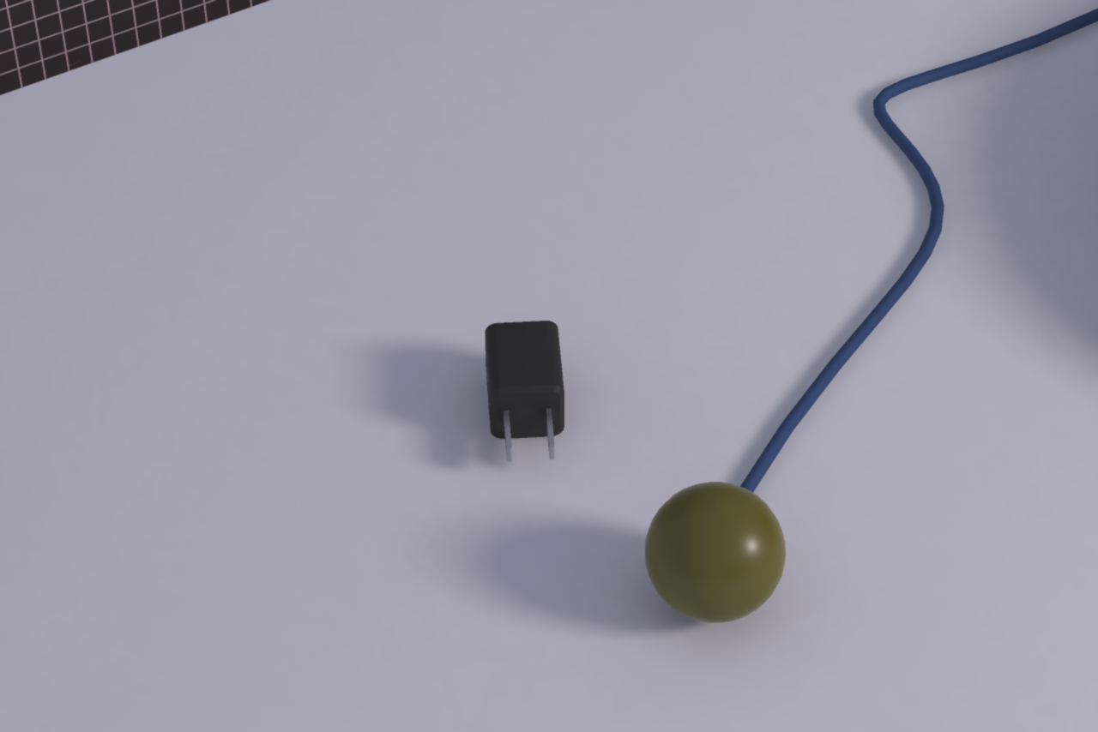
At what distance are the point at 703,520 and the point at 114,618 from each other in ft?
0.562

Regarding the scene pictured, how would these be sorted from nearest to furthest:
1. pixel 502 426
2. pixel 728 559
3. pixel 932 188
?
pixel 728 559 → pixel 502 426 → pixel 932 188

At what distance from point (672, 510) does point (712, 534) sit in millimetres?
16

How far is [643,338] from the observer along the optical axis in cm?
85.1

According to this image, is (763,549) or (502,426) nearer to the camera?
(763,549)

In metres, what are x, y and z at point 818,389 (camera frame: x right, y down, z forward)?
(0.083, 0.007, 0.830)

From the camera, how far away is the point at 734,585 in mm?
746

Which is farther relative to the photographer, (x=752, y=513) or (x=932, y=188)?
(x=932, y=188)

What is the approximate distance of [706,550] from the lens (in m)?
0.744

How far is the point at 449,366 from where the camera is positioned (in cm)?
84.3

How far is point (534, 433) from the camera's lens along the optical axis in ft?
2.685

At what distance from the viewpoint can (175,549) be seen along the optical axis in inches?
31.14

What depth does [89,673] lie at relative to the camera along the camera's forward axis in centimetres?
75.9

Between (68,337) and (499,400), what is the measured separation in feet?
0.476

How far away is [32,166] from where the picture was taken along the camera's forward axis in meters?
0.908

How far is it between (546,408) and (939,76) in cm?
21.7

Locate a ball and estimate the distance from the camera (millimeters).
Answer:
[714, 552], 744 millimeters

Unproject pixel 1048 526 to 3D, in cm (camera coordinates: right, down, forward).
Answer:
(14.7, 4.7, 79.7)
